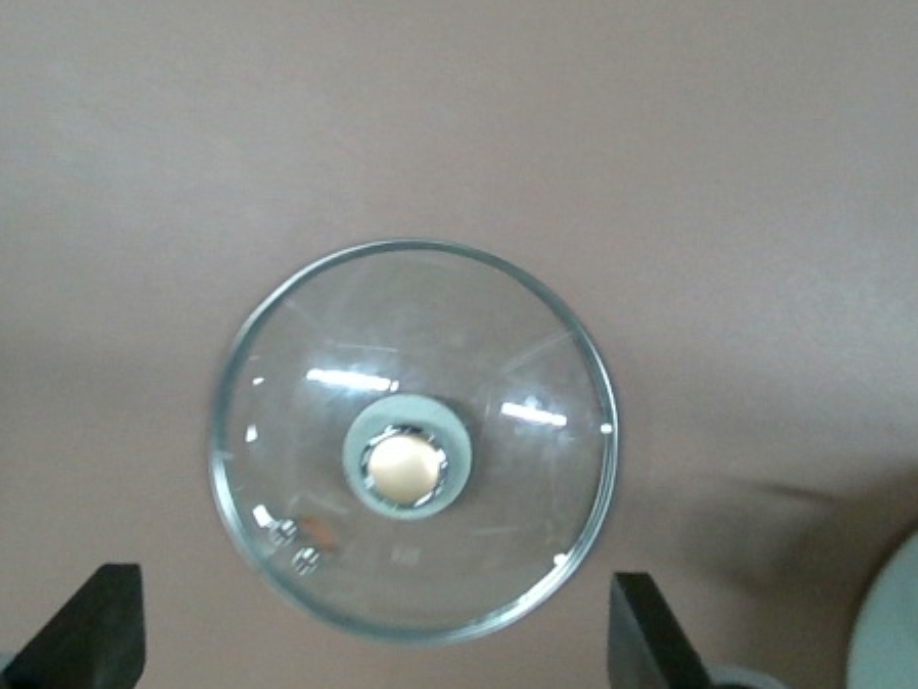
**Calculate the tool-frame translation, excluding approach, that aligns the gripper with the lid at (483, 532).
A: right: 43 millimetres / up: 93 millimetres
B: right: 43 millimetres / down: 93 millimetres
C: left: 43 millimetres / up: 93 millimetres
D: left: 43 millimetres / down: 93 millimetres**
B

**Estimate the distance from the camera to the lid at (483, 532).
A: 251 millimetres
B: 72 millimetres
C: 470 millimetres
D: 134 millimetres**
C

